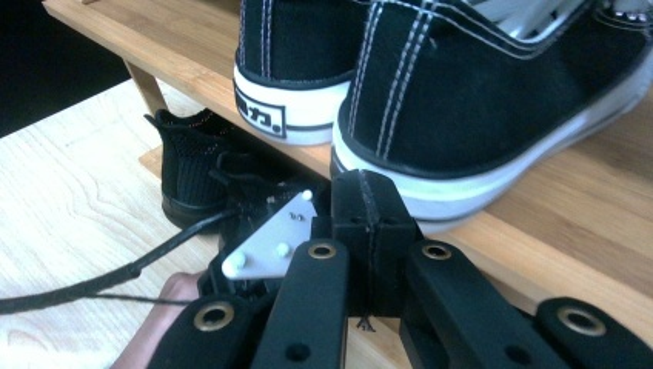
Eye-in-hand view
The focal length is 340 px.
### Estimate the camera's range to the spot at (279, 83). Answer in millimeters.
Approximately 138 mm.

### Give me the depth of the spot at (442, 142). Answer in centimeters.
The depth is 11.7 cm.

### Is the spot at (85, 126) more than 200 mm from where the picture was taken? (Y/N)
Y

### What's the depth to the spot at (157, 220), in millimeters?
Estimated at 360 mm.

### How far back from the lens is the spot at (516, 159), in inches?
I'd say 4.9 in.

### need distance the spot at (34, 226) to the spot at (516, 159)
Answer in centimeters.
Looks like 44.9 cm.

